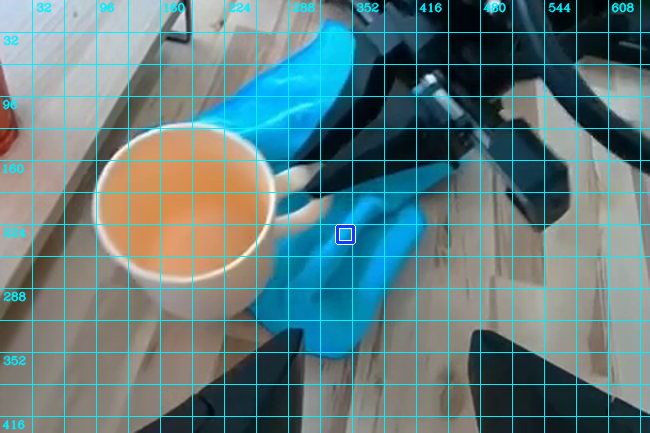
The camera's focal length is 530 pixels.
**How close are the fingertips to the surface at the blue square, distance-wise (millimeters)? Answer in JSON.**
{"estimate_mm": 271}

